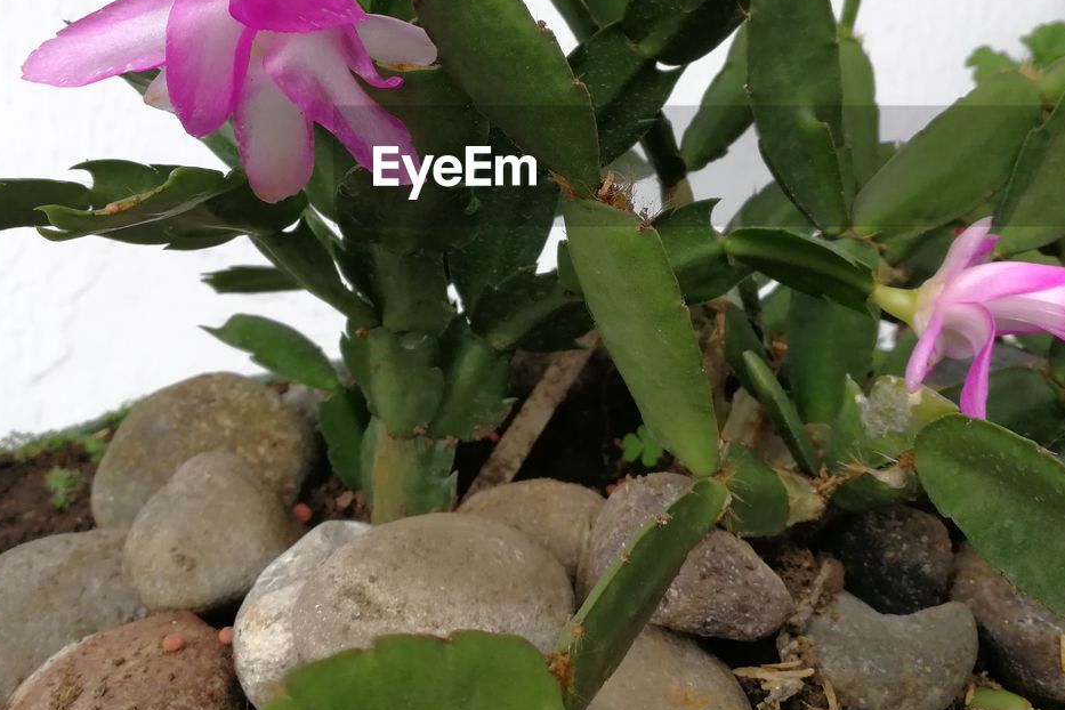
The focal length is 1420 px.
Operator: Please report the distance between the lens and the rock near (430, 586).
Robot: 9.3 in, roughly.
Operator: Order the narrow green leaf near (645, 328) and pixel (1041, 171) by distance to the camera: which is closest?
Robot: It's the narrow green leaf near (645, 328).
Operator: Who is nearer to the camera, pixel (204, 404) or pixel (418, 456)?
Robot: Pixel (418, 456) is nearer the lens.
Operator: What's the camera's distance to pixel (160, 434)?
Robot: Its depth is about 12.5 in.
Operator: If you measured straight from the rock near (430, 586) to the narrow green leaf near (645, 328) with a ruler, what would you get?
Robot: Roughly 2.4 in in a straight line.
